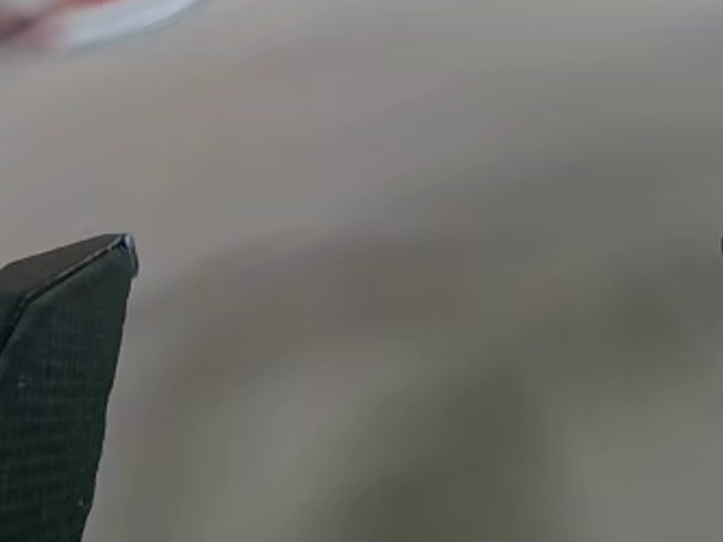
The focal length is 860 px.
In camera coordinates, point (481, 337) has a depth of 12.6 cm.
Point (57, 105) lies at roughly 16.7 cm from the camera.
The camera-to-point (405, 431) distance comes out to 11.8 cm.
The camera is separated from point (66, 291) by 8.2 cm.
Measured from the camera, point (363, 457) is 11.5 cm away.
